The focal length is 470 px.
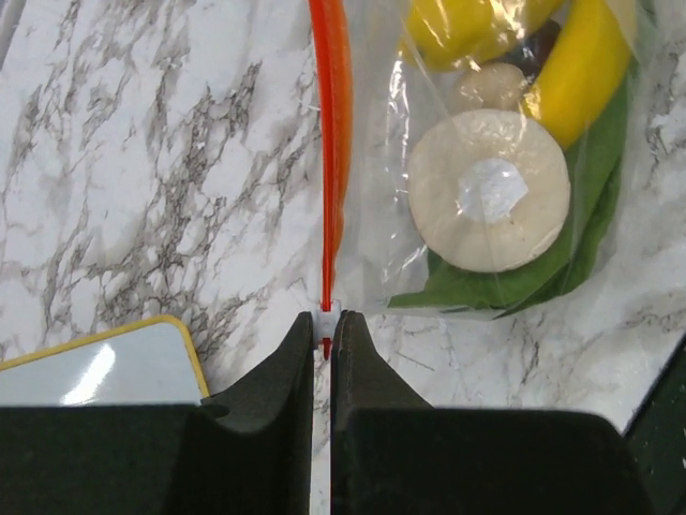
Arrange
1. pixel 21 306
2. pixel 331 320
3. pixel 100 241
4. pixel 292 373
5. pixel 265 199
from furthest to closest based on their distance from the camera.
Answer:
pixel 21 306 > pixel 100 241 > pixel 265 199 > pixel 331 320 > pixel 292 373

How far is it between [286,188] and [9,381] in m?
0.250

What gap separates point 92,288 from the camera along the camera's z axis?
0.465m

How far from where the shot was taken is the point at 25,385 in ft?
1.111

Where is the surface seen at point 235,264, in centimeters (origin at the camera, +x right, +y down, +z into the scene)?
(-9.3, 0.6, 40.4)

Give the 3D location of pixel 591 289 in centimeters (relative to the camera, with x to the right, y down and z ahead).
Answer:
(16.4, 2.1, 30.1)

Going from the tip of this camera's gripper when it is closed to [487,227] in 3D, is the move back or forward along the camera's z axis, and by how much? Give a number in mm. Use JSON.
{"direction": "forward", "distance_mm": 85}

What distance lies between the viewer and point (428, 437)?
0.032 meters

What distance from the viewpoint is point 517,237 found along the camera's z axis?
0.228 meters

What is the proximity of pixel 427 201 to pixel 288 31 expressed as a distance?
0.784 feet

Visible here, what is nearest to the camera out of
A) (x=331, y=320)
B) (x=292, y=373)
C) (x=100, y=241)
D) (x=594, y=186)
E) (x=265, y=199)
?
(x=292, y=373)

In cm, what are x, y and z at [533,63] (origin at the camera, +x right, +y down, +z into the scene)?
(10.1, -10.2, 24.4)

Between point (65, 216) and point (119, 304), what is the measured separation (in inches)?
4.63

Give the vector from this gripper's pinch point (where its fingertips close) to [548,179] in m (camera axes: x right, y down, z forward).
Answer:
(0.104, -0.058, 0.074)

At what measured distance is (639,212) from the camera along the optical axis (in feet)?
0.963

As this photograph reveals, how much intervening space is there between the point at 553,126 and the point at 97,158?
429 millimetres

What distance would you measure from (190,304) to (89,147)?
20.4 cm

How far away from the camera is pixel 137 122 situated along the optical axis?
1.490 ft

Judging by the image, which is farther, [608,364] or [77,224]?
[77,224]

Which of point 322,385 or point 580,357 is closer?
point 322,385

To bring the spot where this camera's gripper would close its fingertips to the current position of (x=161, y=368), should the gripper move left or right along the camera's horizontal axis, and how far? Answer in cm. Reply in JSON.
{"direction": "left", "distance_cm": 14.1}

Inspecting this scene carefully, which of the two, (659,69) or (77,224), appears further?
(77,224)

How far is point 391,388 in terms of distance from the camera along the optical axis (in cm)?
8.5

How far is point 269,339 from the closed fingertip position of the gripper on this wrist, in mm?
251

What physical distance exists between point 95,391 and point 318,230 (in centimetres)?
21.0

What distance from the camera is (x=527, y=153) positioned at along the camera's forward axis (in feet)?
0.740

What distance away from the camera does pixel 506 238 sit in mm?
230
